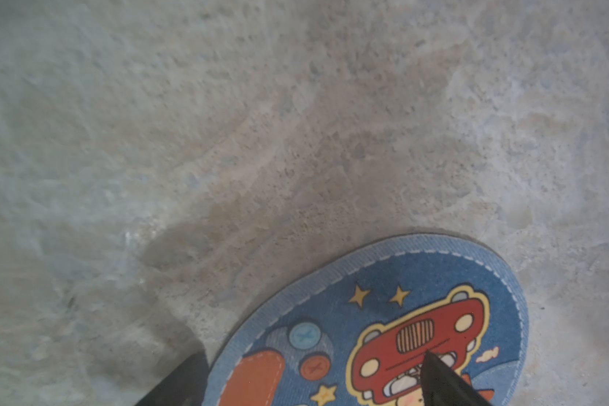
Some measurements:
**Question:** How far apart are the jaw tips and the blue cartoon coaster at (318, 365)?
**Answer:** 1.2 centimetres.

